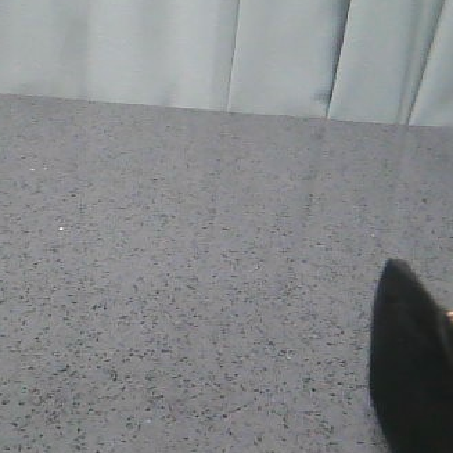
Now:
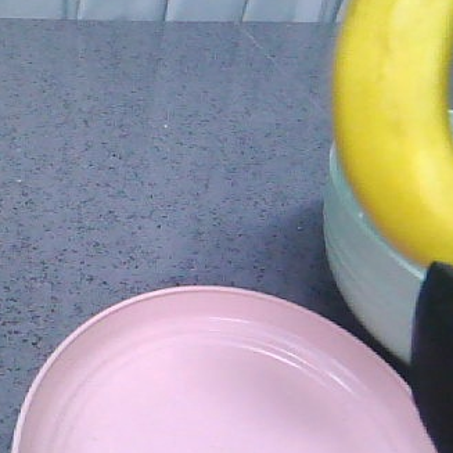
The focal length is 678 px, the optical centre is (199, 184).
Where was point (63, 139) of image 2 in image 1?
[406, 211]
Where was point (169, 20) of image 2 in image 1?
out of view
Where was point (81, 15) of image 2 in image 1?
[412, 122]
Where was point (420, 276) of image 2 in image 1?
out of view
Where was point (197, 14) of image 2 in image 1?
out of view
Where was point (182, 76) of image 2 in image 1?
out of view
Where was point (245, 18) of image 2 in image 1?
out of view
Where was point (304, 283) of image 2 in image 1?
out of view
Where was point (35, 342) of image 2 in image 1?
hidden
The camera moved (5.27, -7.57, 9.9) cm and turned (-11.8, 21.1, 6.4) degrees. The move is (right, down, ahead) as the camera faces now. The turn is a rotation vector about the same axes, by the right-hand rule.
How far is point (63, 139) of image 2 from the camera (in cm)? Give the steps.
Match in image 1: (406, 211)
Lens distortion: small
With the camera's turn undone = (406, 211) rotated by (11.8, -21.1, -6.4) degrees = (145, 62)
Shift in x = 145 - 63 = 82 px
Pixels from centre = 145 - 199 = -54 px
Depth = (focal length * move right - pixels from centre * move ahead) / shift = (678 * 5.27 - (-54) * 9.9) / 82 = (3573.06 - (-534.6)) / 82 = 4107.66 / 82 = 50.1 cm
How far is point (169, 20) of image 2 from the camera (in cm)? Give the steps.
Match in image 1: out of view, so can't triangulate
Estimated depth: about 72.7 cm
